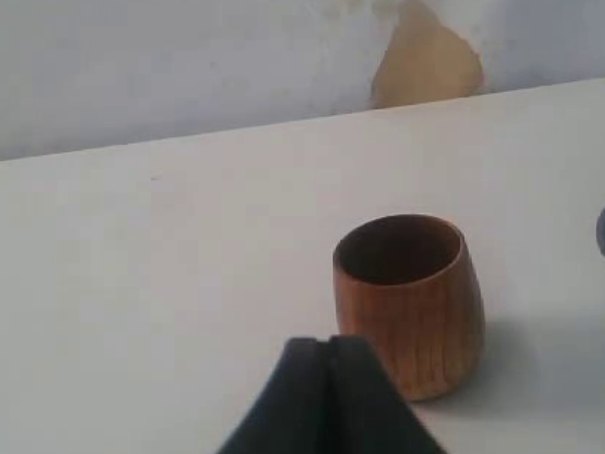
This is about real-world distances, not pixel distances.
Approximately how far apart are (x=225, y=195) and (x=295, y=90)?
17.3cm

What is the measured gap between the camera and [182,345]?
44.1 centimetres

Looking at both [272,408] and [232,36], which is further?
[232,36]

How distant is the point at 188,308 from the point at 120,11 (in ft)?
1.22

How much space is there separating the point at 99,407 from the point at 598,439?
254 mm

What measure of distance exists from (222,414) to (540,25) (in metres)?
0.47

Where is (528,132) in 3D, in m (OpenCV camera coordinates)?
(0.188, -0.079, 0.600)

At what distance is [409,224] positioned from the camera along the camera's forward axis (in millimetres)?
370

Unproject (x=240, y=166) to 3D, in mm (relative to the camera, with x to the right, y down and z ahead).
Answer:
(-56, -55, 655)

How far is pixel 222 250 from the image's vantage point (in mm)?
529

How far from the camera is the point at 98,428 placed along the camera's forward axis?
394mm

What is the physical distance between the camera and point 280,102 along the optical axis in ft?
2.41

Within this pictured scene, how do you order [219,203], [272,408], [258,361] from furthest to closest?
[219,203] → [258,361] → [272,408]

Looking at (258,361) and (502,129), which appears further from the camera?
(502,129)

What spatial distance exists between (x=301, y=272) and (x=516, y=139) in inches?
9.13

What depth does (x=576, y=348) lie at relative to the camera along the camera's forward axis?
372 mm

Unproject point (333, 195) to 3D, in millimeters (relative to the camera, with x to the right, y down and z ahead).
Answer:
(24, -24, 569)

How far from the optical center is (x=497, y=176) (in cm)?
54.5

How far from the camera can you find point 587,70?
0.67 m

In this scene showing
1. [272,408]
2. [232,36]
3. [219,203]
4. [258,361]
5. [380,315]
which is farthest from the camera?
[232,36]

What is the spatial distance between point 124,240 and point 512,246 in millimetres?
294

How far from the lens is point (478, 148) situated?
1.938 feet

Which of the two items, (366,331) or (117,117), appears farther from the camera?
(117,117)
